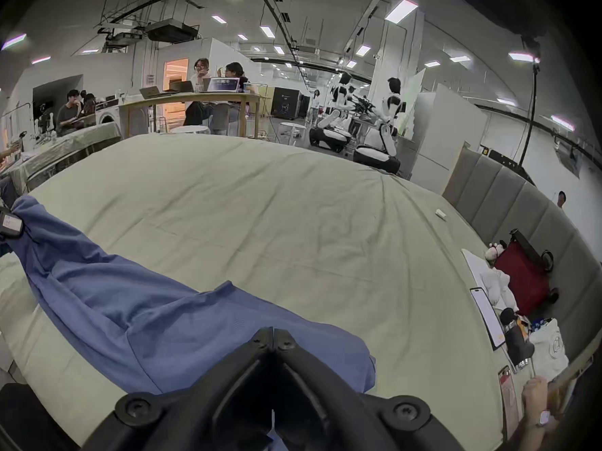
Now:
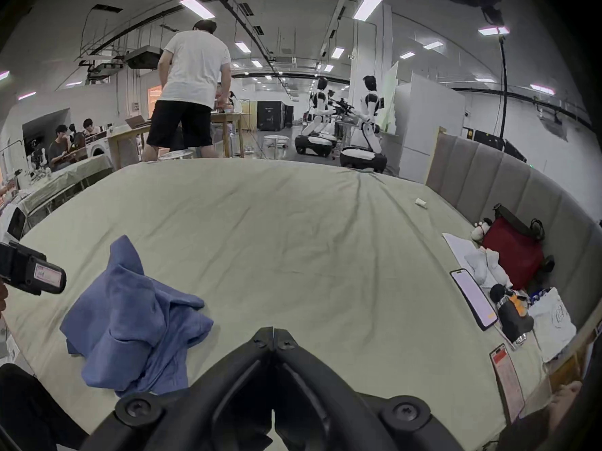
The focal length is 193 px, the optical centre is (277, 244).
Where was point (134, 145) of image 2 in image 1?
[145, 116]
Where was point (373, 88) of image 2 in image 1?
[397, 91]
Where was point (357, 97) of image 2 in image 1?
[379, 97]
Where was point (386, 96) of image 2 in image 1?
[408, 101]
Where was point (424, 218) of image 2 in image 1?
[444, 230]
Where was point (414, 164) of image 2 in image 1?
[428, 173]
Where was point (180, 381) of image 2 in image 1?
hidden
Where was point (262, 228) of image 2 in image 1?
[293, 218]
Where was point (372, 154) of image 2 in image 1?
[386, 156]
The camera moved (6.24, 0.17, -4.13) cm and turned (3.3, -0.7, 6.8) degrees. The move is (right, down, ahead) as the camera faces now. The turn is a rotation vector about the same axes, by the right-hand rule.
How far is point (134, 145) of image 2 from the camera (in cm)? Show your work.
In image 1: (145, 116)
Lens distortion: too large to triangulate
Depth by eye ≈ 202.3 cm
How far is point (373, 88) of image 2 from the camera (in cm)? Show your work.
In image 1: (397, 91)
Lens distortion: too large to triangulate
Depth by eye ≈ 191.7 cm
